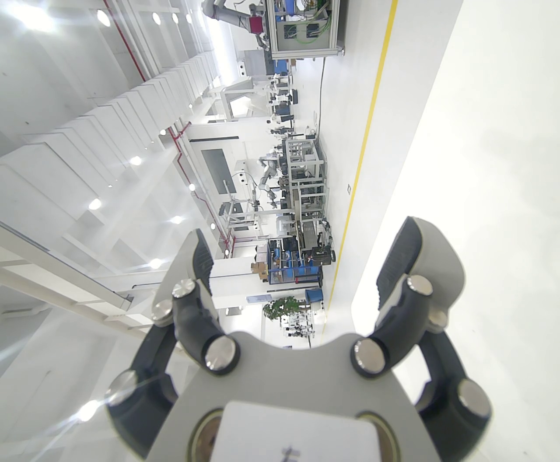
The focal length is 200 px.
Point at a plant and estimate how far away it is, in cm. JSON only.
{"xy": [286, 305], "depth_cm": 574.0}
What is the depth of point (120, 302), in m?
4.363
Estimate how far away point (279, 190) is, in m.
4.495
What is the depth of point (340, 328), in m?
3.925
